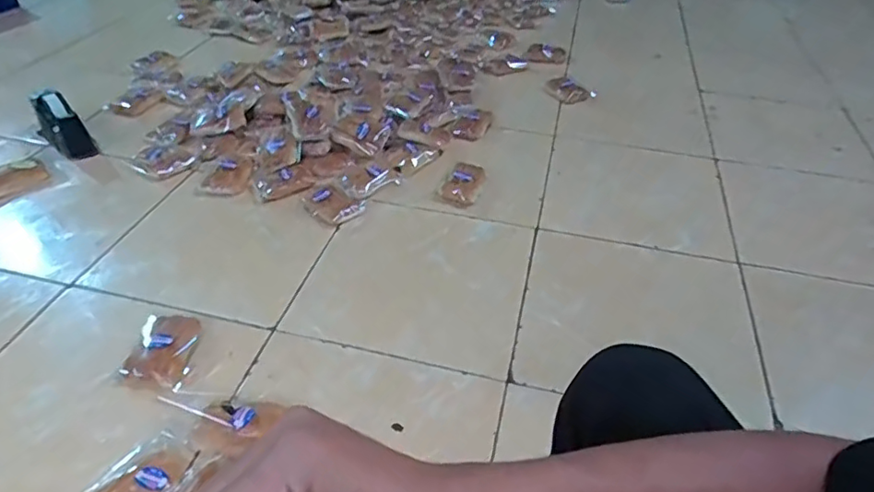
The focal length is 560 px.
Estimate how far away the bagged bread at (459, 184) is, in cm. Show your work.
Edge pixels: (472, 163), (452, 205)
Actual span ≈ 10.3 cm
Apparent span = √((472 - 452)² + (205 - 163)²) = 47 px
Depth = focal length × actual span / apparent span = 560 × 10.3 / 47 = 122.7 cm
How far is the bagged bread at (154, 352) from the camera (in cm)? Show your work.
Edge pixels: (118, 369), (191, 369)
Actual span ≈ 11.8 cm
Apparent span = 191 - 118 = 73 px
Depth = focal length × actual span / apparent span = 560 × 11.8 / 73 = 90.5 cm
